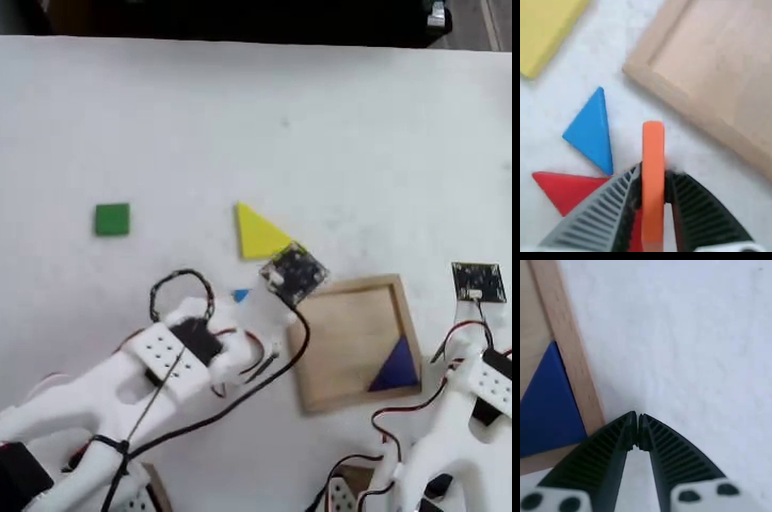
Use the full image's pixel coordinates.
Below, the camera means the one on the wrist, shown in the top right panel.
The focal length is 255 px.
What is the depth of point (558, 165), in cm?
14.9
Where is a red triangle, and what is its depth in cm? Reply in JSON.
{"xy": [566, 189], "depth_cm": 14.1}
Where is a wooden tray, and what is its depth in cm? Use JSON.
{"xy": [707, 123], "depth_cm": 14.6}
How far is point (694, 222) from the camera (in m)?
0.086
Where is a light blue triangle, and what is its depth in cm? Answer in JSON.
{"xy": [591, 132], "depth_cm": 14.2}
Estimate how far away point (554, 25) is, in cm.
14.1
